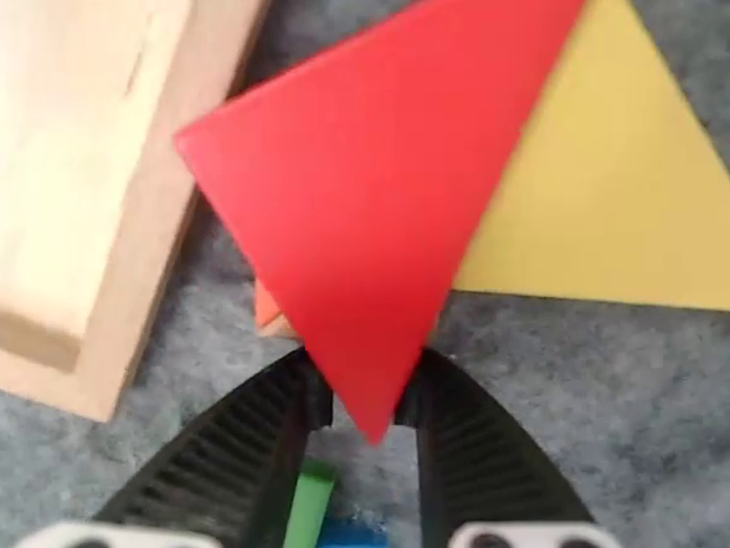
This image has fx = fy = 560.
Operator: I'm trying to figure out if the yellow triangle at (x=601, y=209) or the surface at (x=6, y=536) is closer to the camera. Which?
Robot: the yellow triangle at (x=601, y=209)
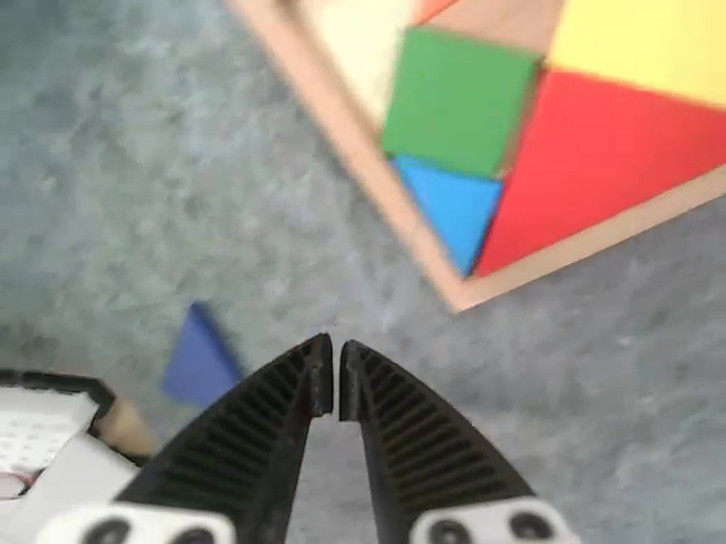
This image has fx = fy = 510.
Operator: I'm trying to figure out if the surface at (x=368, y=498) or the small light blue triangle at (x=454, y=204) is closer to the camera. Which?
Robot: the small light blue triangle at (x=454, y=204)
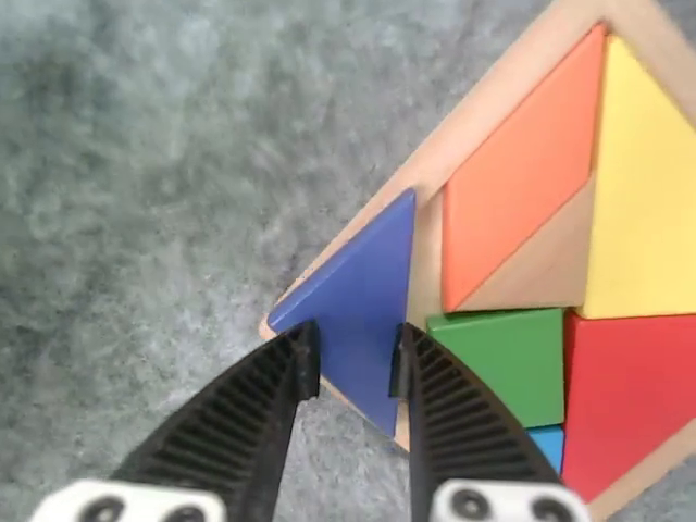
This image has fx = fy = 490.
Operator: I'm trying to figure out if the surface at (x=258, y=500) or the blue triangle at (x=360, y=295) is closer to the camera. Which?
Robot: the surface at (x=258, y=500)
